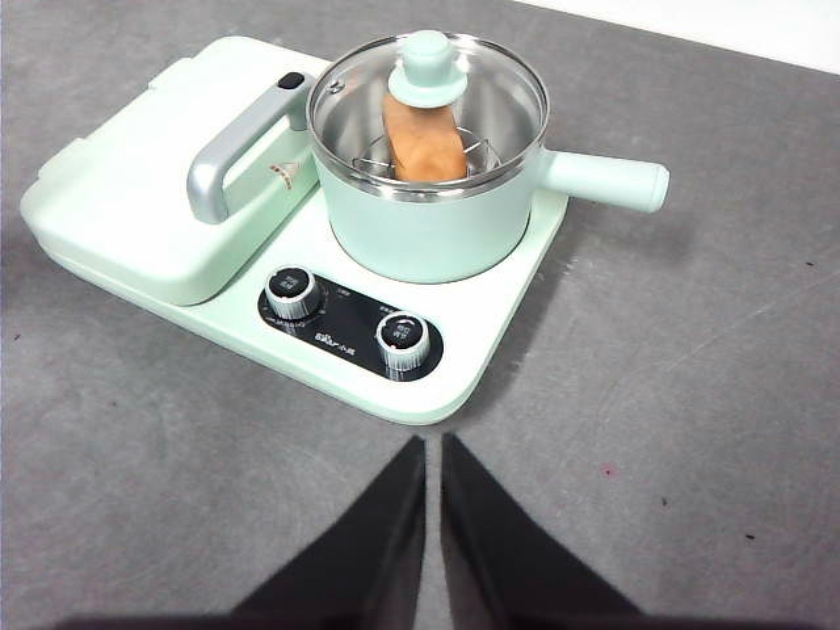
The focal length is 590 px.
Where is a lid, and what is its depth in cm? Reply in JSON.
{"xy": [428, 99], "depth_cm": 36.2}
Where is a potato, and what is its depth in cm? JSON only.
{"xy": [423, 141], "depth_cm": 38.1}
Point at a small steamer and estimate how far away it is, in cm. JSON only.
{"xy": [441, 223], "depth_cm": 36.2}
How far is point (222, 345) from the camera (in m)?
0.412
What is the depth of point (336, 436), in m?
0.408
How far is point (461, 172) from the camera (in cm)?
39.1
